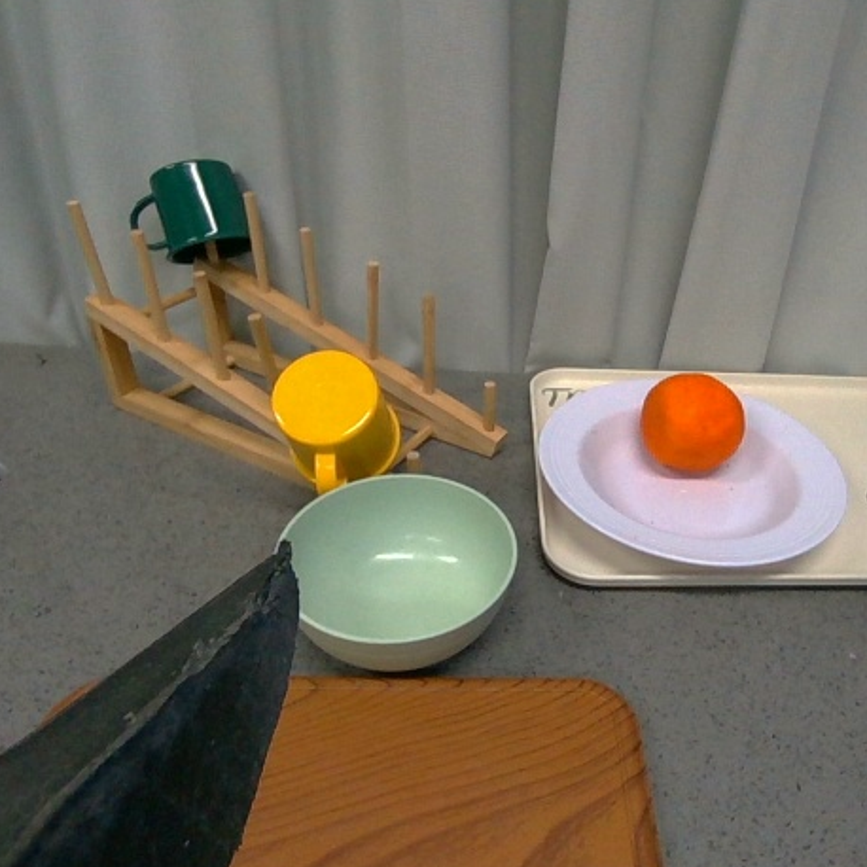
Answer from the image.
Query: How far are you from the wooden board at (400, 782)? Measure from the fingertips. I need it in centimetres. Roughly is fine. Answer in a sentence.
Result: The distance separating the wooden board at (400, 782) from the fingertips is 31 centimetres.
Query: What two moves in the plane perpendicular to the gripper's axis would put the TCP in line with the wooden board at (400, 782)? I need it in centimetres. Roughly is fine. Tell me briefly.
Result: Move 8 centimetres left and 26 centimetres down.
